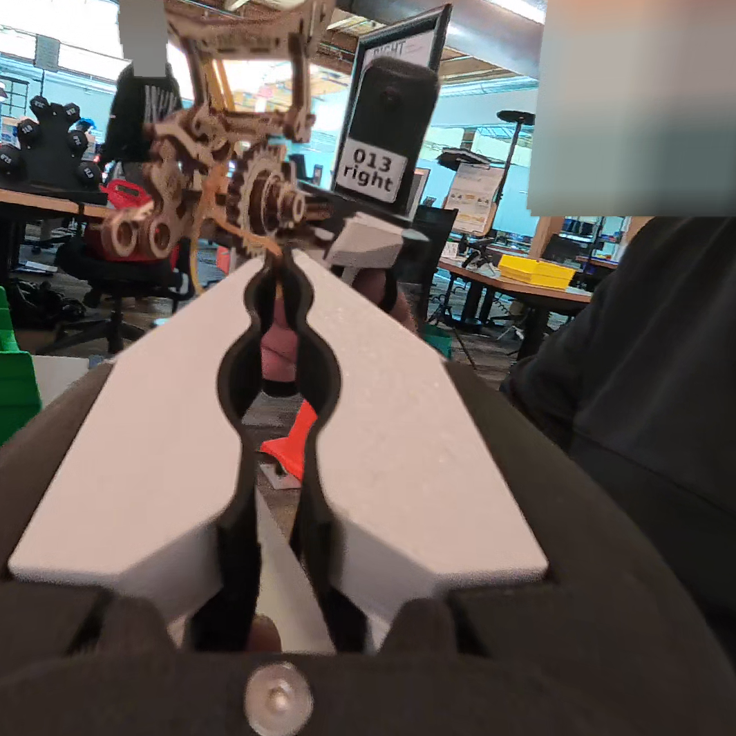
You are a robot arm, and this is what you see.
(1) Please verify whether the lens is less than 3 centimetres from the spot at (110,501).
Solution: Nope.
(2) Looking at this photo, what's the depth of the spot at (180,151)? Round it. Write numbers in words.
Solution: Fifteen centimetres.
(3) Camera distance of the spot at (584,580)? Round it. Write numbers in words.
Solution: Seven centimetres.
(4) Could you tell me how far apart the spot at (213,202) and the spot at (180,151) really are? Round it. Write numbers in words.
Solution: Two centimetres.
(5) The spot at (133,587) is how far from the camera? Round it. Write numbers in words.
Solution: Six centimetres.
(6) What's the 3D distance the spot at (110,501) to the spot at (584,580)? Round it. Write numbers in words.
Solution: Six centimetres.
